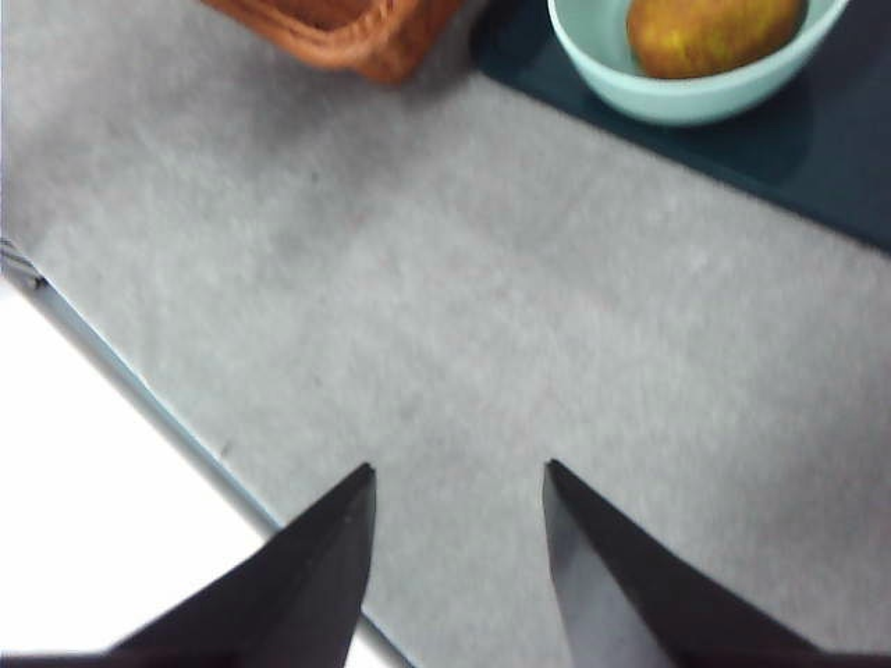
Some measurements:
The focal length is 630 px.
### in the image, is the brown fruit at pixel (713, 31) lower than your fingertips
No.

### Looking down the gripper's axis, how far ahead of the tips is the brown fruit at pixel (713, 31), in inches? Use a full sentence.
Counting only the direction the gripper points, the brown fruit at pixel (713, 31) is ahead of the jaw tips by 7.4 in.

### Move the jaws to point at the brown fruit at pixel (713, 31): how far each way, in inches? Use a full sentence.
Aiming the tool tip at the brown fruit at pixel (713, 31) without moving forward requires 4.2 in right and 3.7 in up.

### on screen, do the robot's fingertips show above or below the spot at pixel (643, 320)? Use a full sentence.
The robot's fingertips appear below the spot at pixel (643, 320) in the picture.

